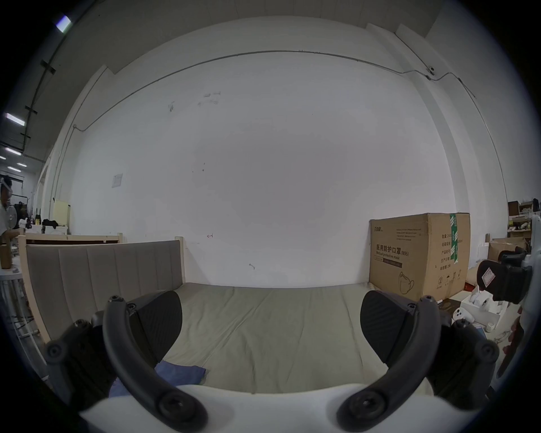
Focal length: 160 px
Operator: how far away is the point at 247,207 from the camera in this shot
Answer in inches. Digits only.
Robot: 46.7
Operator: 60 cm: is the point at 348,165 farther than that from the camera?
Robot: yes
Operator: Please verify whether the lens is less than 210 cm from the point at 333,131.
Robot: yes
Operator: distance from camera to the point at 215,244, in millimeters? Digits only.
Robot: 1179
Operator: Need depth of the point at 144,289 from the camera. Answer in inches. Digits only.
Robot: 26.9
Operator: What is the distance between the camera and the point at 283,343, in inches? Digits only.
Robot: 18.7
